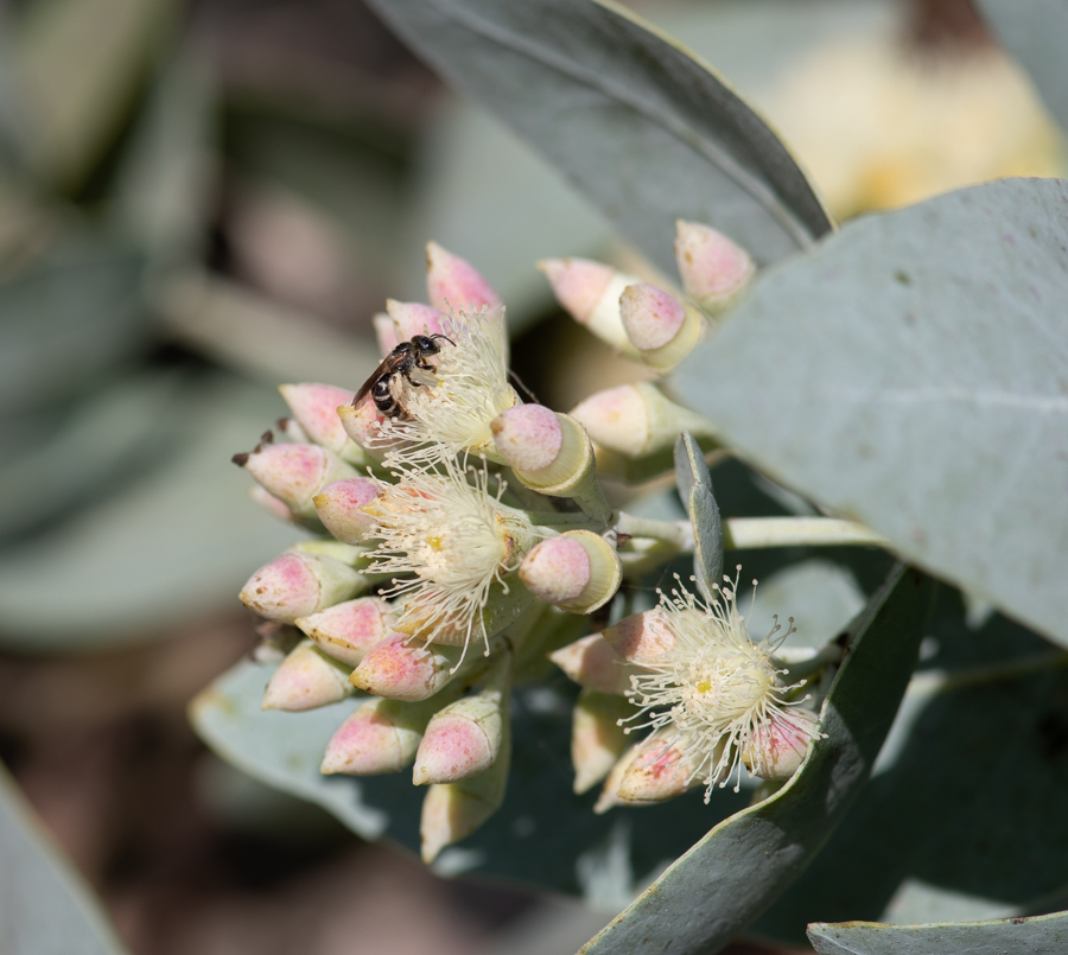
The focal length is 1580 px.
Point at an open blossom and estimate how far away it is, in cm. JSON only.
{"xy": [718, 688], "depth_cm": 11.7}
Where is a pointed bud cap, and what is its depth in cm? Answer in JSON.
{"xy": [636, 419], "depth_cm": 12.6}
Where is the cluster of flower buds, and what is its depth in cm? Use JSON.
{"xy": [495, 551], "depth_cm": 11.6}
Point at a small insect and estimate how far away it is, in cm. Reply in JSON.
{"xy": [401, 368], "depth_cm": 12.2}
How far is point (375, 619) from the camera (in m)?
0.121
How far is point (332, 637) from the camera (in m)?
0.120
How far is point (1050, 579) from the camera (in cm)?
9.6
